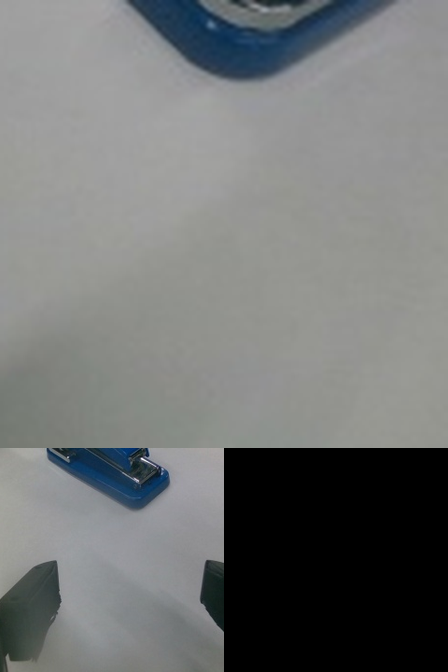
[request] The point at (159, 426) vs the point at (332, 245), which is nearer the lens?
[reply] the point at (159, 426)
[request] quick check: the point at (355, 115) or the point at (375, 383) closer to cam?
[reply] the point at (375, 383)
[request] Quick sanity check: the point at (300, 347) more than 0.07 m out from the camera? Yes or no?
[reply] yes
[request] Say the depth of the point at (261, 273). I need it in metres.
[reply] roughly 0.160 m
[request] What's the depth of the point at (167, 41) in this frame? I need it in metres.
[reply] roughly 0.183 m
